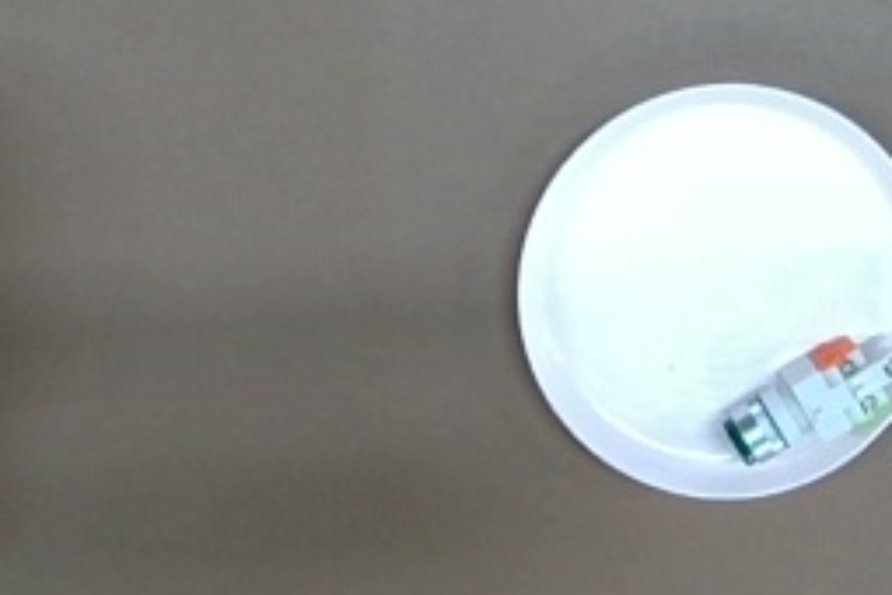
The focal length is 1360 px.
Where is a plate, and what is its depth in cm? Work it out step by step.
Location: (729, 229)
Opposite edges: (727, 85), (727, 498)
Size in pixels = 498 - 85 = 413 px
Physical size ≈ 18.4 cm
Distance = focal length · physical size / size in pixels = 1360 · 18.4 / 413 = 60.6 cm
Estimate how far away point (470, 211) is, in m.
0.61
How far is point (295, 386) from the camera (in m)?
0.63
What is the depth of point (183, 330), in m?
0.62
